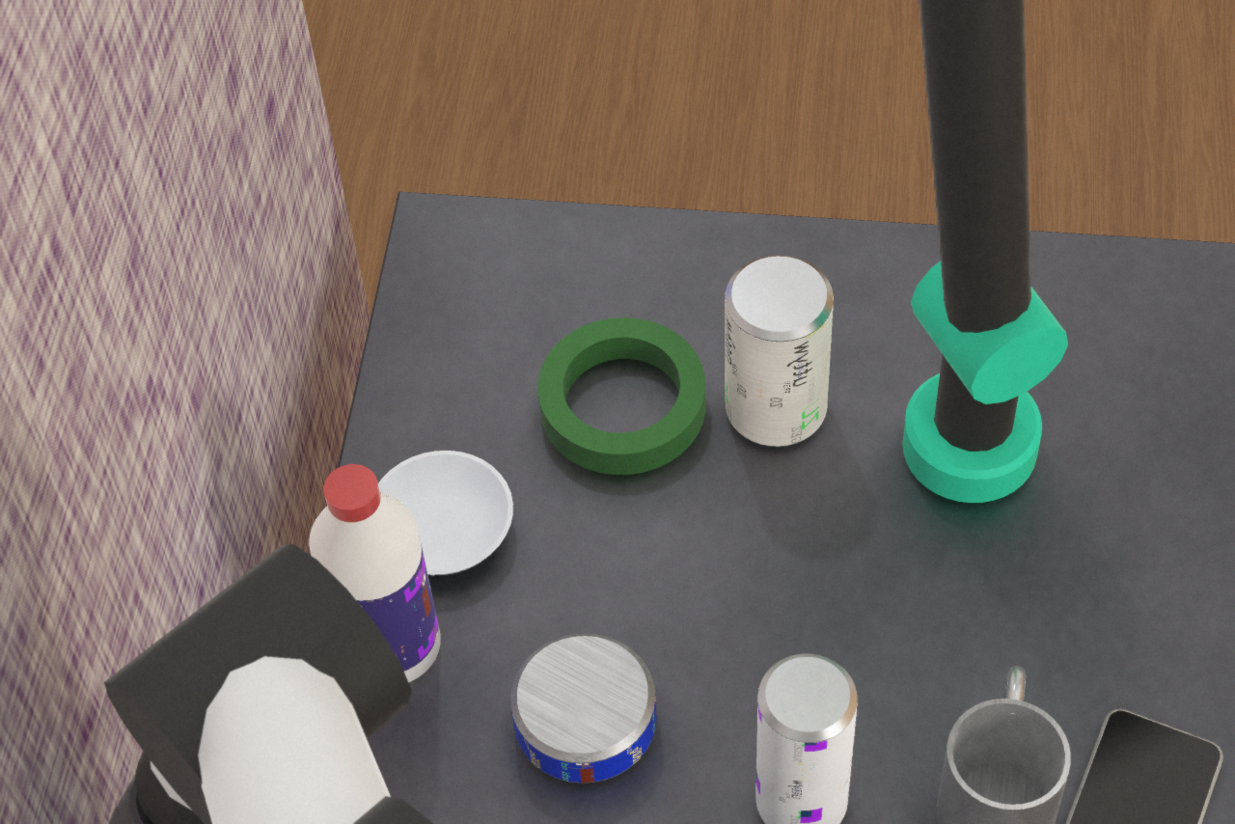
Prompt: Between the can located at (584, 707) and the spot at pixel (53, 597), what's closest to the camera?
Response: The spot at pixel (53, 597)

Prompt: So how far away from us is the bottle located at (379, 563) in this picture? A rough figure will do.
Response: 1.3 m

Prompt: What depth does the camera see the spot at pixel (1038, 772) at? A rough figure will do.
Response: 1.3 m

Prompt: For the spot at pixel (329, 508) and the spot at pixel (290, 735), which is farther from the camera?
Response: The spot at pixel (329, 508)

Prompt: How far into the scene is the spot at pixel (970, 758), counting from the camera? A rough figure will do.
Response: 1.3 m

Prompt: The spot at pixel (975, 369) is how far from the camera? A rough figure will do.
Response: 1.3 m

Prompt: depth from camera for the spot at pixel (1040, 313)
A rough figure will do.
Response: 1.3 m

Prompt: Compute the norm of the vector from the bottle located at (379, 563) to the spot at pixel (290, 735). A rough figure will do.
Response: 0.4 m

